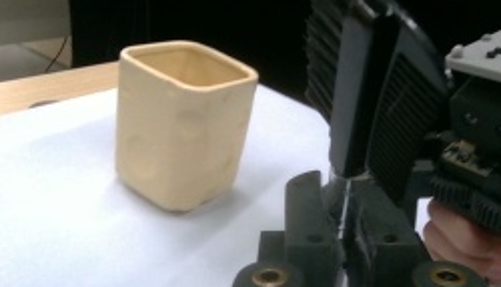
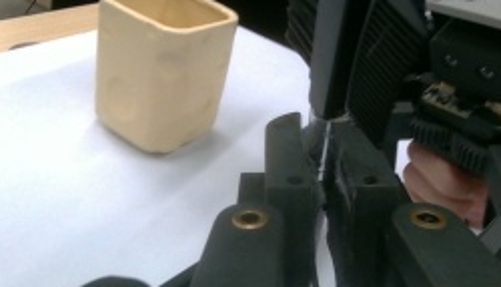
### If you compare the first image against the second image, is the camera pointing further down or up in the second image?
down

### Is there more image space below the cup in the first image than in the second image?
no

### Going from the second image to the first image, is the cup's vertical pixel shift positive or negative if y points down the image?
positive

